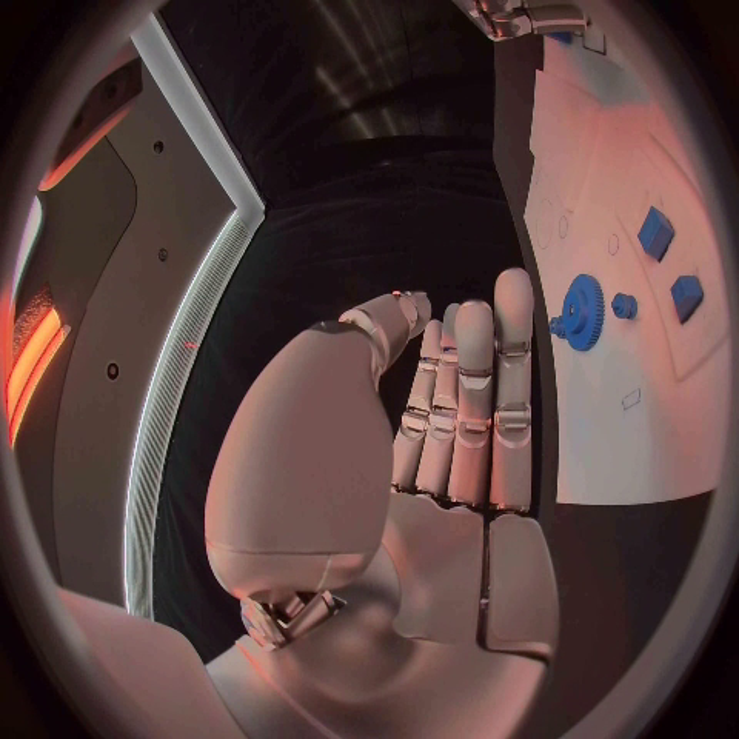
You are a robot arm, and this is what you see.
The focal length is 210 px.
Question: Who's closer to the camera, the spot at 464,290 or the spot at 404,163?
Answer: the spot at 464,290

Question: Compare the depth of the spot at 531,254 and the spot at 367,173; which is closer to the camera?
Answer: the spot at 531,254

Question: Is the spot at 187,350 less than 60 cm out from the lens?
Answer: no

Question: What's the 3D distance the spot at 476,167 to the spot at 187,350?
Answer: 197.2 cm

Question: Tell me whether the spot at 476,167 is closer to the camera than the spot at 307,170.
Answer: yes

